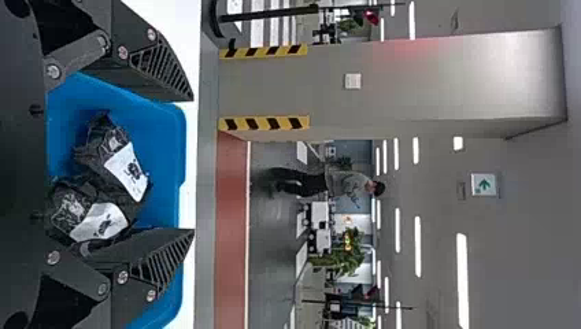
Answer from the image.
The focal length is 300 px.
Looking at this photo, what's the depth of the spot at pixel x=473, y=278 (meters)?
3.772
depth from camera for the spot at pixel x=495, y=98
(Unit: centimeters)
224.5
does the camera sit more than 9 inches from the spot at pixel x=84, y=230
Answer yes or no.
Yes.
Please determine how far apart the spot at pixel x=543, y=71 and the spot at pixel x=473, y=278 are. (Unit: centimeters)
270.3
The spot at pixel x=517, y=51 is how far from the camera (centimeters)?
225.6
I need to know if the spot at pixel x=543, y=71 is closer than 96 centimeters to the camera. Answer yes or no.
No.
